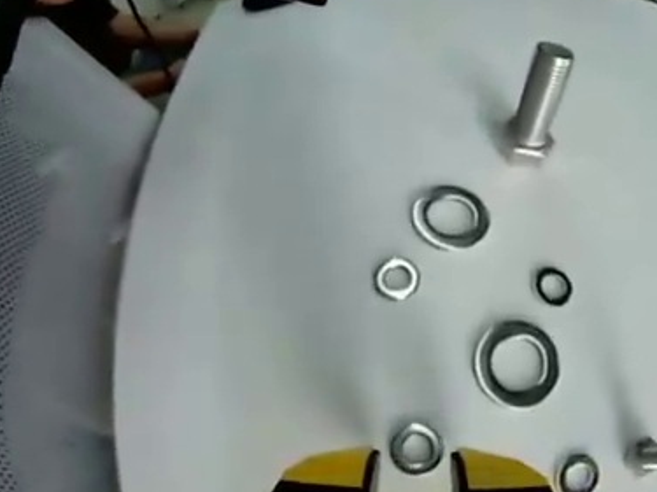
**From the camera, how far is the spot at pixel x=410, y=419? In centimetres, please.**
11.9 cm from the camera.

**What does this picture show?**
A gripper with yellow and black fingers is over a white surface scattered with metal bolts, nuts and washers.

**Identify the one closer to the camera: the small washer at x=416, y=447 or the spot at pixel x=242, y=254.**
That would be the small washer at x=416, y=447.

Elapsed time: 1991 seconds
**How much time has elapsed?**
The elapsed time is 1991 seconds.

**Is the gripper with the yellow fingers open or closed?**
Open

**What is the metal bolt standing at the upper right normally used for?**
Fastening parts together

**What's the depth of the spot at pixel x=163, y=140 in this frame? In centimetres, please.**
23.5 cm or so.

